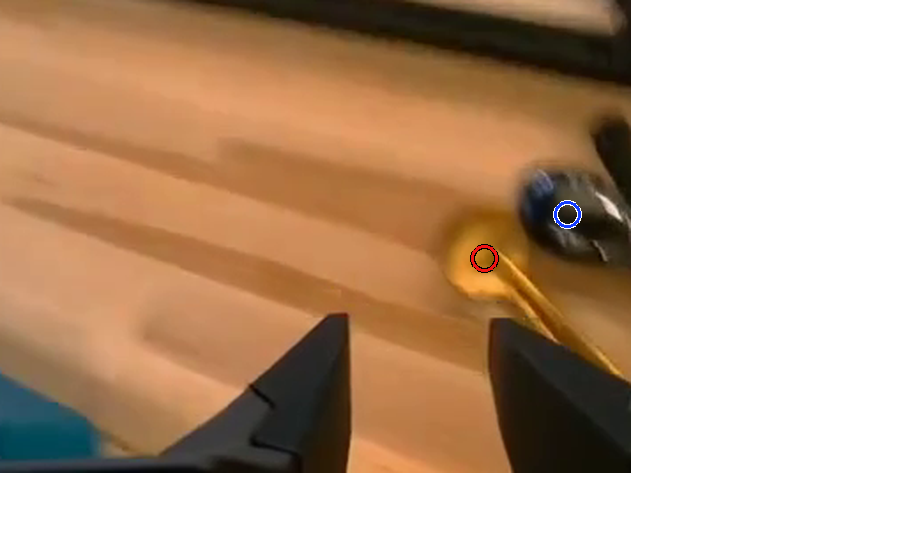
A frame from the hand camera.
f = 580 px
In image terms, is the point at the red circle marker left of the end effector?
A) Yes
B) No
B
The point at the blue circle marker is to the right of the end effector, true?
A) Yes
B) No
A
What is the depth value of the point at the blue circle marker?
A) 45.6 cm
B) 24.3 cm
B
